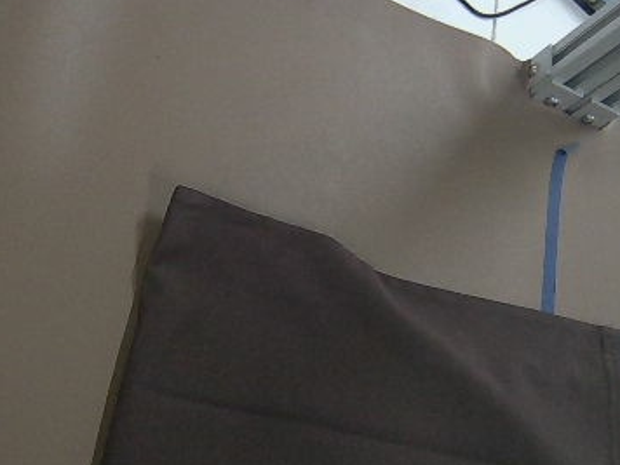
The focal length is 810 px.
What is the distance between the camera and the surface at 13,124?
Approximately 40.6 centimetres.
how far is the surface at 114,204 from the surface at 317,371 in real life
Approximately 13.9 centimetres.
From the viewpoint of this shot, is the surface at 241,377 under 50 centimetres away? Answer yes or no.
Yes.
